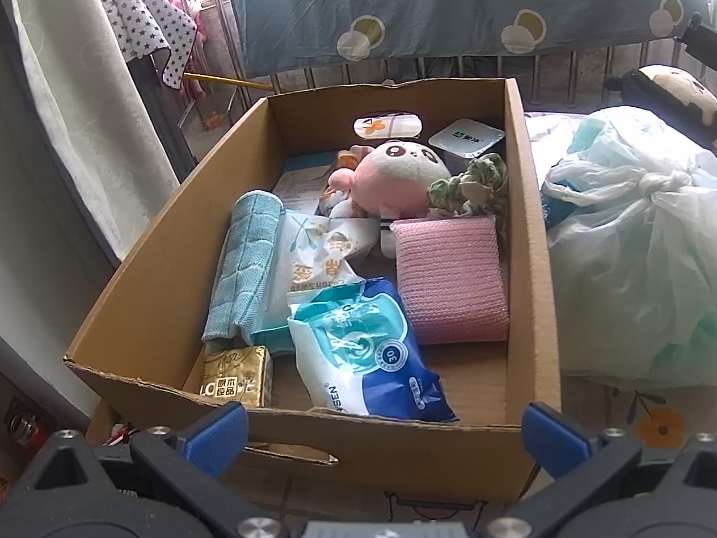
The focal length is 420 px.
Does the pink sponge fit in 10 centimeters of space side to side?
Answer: Yes.
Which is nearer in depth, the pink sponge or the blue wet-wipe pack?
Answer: blue wet-wipe pack
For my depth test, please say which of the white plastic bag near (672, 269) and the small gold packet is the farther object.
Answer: small gold packet
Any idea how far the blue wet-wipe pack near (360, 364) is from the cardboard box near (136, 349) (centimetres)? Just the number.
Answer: 16.9
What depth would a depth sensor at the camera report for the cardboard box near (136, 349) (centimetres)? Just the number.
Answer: 27.4
